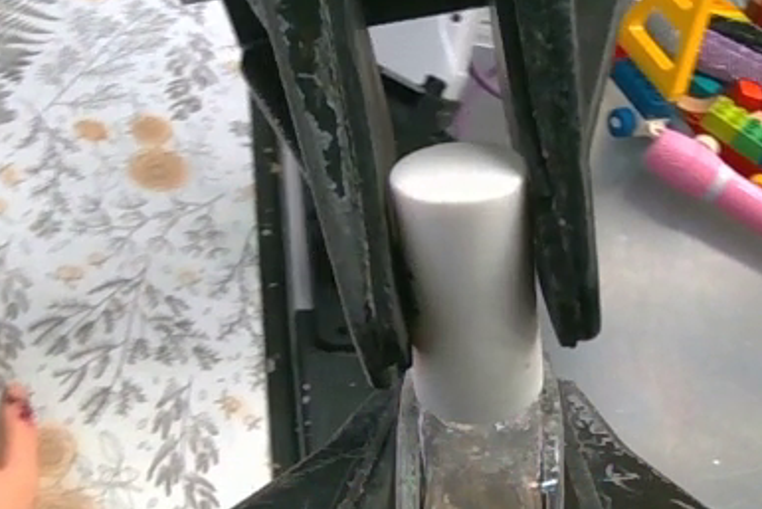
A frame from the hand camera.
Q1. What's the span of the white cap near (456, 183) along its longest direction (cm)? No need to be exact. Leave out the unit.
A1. 3

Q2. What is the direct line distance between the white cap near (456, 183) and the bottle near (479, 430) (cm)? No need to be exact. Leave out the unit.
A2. 3

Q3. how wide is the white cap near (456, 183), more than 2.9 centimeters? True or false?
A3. false

